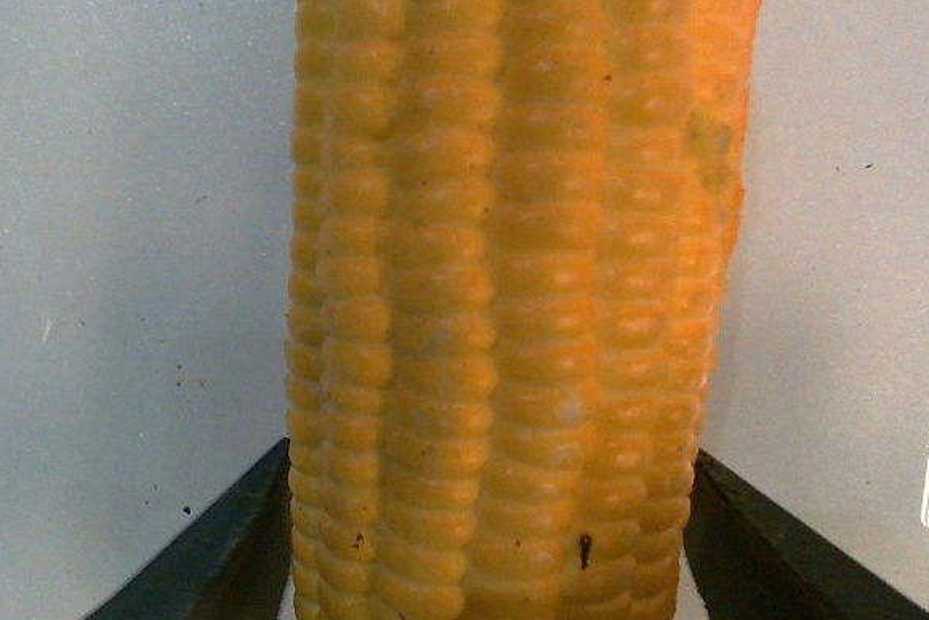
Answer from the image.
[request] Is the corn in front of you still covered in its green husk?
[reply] No, the corn has no husk on it and its kernels are showing.
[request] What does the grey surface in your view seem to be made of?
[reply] Possibly metal or smooth plastic
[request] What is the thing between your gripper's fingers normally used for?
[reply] Eating as food
